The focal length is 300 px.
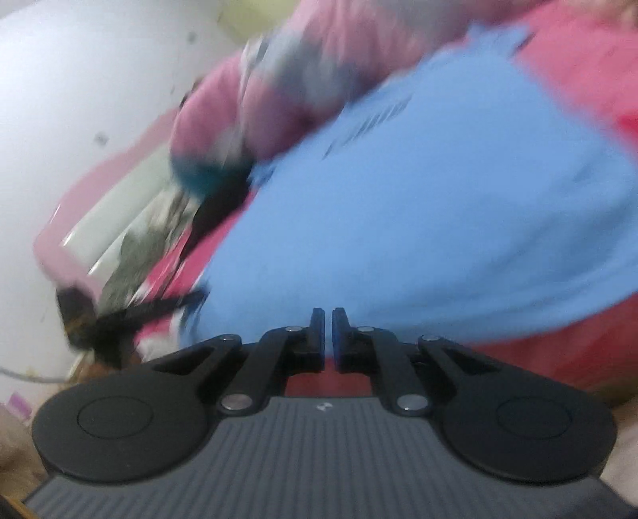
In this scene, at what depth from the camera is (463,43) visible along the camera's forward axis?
448mm

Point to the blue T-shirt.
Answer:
(419, 208)

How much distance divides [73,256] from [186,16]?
7.122ft

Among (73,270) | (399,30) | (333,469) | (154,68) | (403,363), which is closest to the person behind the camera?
(333,469)

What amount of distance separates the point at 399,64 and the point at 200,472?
2.320 feet

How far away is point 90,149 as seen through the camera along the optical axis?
3.811 feet

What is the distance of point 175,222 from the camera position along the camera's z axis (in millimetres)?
1103

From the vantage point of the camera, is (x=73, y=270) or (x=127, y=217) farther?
(x=127, y=217)

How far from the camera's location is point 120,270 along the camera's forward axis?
951 millimetres

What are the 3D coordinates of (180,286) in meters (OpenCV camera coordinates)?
(-0.272, 0.065, 0.511)

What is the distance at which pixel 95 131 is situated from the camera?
1.19m

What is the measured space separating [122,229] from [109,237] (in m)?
0.08

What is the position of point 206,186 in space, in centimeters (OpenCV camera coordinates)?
(-35.7, -19.8, 83.8)

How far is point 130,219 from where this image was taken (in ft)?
3.97

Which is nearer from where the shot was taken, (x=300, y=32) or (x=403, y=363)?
(x=403, y=363)

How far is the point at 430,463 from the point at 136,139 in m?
1.87

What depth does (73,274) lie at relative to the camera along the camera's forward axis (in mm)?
972

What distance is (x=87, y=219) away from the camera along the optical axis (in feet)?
3.50
